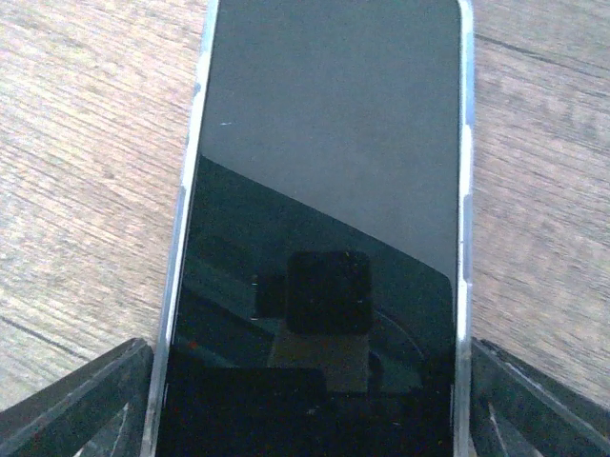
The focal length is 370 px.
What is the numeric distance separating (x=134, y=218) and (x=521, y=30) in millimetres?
132

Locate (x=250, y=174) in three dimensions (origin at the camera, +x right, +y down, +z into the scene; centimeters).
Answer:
(-1.4, -1.4, 9.8)

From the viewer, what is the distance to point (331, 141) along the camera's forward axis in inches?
3.89

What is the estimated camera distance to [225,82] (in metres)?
0.102

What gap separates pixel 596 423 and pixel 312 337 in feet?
0.179

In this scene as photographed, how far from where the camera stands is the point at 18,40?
0.117 meters

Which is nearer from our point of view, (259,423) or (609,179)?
(259,423)

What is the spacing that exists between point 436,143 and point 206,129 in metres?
0.061

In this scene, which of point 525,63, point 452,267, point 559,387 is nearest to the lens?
point 559,387

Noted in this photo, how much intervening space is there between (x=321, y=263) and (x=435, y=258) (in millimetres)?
28

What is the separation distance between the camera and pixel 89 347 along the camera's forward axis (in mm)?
99

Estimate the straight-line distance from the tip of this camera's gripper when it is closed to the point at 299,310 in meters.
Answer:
0.015

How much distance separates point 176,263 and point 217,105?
0.144 ft

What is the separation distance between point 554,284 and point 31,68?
16.8cm

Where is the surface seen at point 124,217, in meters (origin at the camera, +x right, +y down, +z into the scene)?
(-0.051, -0.003, 0.106)

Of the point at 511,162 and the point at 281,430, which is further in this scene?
the point at 511,162

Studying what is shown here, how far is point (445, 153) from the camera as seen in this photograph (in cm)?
9.8

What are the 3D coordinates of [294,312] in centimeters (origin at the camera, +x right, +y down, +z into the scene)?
(-0.2, 2.1, 9.1)

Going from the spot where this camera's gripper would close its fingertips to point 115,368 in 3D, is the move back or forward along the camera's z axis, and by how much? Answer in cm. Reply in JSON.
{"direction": "back", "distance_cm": 1.7}

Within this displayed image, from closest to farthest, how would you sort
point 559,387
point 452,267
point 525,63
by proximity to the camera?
point 559,387 < point 452,267 < point 525,63

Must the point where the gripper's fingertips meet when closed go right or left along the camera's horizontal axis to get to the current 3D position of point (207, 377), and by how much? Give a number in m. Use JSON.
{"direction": "left", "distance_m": 0.025}

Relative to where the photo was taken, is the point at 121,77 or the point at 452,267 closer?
the point at 452,267

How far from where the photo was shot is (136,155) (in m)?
0.109

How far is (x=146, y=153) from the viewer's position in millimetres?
109

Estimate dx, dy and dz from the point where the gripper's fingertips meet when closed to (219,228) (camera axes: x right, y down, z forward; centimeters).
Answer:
(-2.3, -3.5, 0.0)

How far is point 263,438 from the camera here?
0.086 meters

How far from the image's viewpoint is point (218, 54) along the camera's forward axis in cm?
10.4
